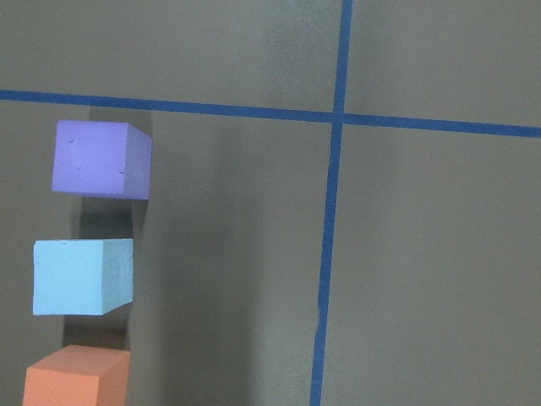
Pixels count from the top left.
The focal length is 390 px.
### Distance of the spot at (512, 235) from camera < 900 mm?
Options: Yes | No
Yes

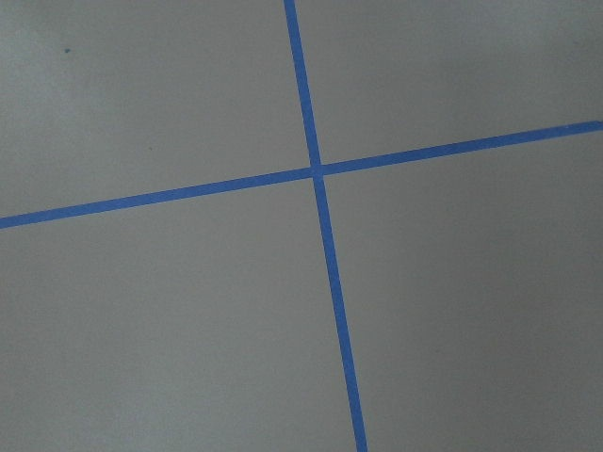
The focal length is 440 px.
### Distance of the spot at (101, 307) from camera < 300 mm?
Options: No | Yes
No

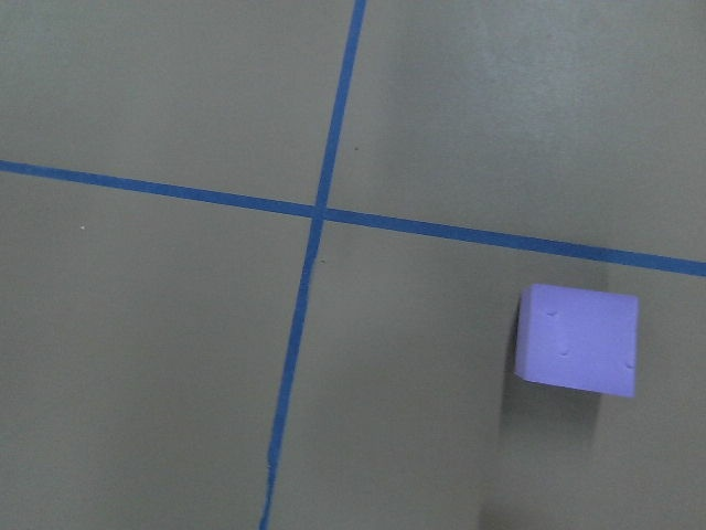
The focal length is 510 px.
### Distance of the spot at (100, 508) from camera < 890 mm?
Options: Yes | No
Yes

